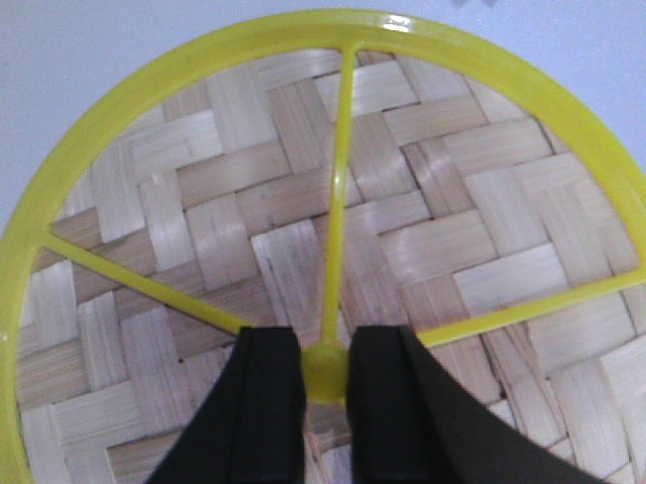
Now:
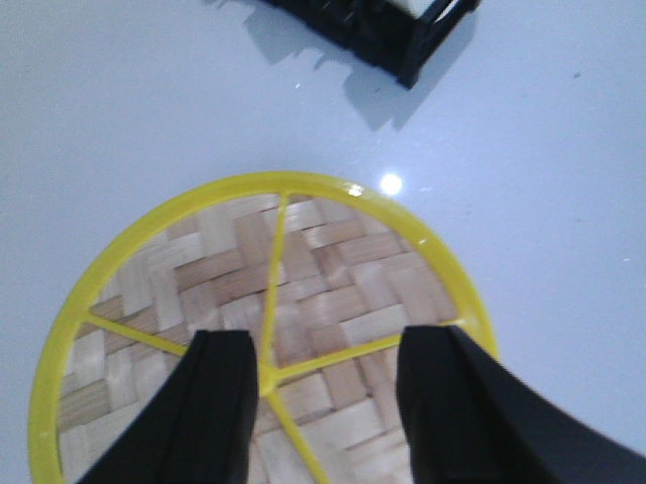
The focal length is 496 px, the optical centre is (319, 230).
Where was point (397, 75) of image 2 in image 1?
out of view
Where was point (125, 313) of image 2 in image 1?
[104, 237]
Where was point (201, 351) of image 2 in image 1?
on the gripper
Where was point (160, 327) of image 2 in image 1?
[159, 264]
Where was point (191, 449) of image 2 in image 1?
on the gripper
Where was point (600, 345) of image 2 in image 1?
out of view
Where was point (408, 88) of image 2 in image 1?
out of view
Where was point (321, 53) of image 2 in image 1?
out of view
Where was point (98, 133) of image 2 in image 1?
out of view
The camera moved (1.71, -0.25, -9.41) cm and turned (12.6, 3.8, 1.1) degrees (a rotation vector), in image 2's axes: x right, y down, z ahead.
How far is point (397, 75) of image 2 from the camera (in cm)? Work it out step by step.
In image 1: out of view, so can't triangulate
Estimated depth ≈ 44.4 cm
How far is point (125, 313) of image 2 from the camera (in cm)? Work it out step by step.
In image 1: (104, 237)
Lens distortion: small
With the camera's turn undone = (104, 237) rotated by (-12.6, -3.8, -1.1) degrees = (58, 355)
Disparity in x = 58 - 125 = -67 px
Pixels from centre = 58 - 319 = -261 px
Depth = (focal length × move right - pixels from centre × move ahead) / disparity = (496 × 1.71 - (-261) × (-9.41)) / (-67) = (848.16 - 2456.01) / (-67) = -1607.85 / (-67) = 24.0 cm
